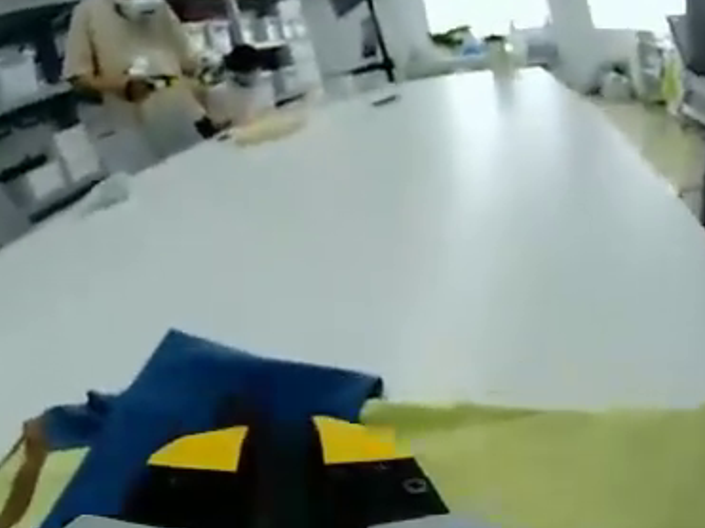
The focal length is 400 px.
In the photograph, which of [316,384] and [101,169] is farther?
[101,169]

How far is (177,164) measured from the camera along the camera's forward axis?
1007 mm

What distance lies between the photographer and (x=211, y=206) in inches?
21.82

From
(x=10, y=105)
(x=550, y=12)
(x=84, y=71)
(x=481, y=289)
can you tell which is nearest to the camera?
(x=481, y=289)

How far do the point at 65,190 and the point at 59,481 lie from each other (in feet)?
7.068

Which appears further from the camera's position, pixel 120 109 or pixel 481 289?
pixel 120 109

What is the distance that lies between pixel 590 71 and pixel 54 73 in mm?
5946

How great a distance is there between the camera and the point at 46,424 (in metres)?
0.186

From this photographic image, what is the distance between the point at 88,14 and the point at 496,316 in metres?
1.627

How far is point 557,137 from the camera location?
51.3 centimetres

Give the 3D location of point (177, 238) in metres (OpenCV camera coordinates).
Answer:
(-0.214, -0.031, 0.463)

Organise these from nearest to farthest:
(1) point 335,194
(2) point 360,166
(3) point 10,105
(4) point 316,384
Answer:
1. (4) point 316,384
2. (1) point 335,194
3. (2) point 360,166
4. (3) point 10,105

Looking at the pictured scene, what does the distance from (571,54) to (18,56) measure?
19.066 feet

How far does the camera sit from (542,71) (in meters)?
1.252

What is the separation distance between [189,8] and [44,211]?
90.21 inches

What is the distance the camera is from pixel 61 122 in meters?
2.141

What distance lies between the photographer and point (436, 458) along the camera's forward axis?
0.506 ft

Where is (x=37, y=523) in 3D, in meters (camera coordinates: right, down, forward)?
(-0.149, 0.137, 0.124)

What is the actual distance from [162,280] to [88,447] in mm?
216

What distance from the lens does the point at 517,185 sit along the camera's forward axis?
1.294 feet

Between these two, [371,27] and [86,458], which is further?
[371,27]

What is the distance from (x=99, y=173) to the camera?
76.09 inches

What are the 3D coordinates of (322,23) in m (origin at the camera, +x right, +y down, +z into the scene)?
(-0.299, -3.208, 4.731)
